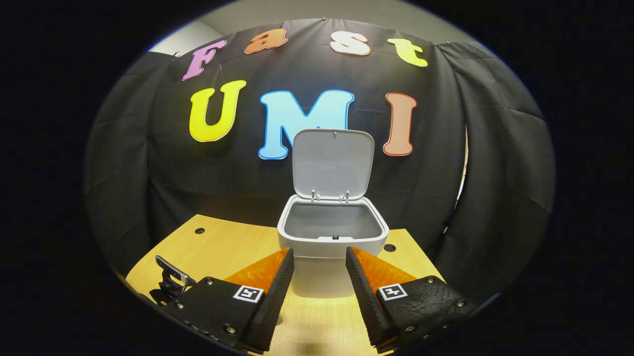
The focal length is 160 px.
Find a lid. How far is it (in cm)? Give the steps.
Location: (333, 152)
Endpoints: (292, 162), (371, 166)
Span in pixels = sqrt((371 - 292)^2 + (166 - 162)^2) = 79 px
Actual span: about 18.6 cm
Distance = focal length * actual span / span in pixels = 160 * 18.6 / 79 = 37.7 cm
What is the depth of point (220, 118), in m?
0.480
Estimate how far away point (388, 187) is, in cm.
59.8
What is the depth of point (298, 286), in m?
0.287
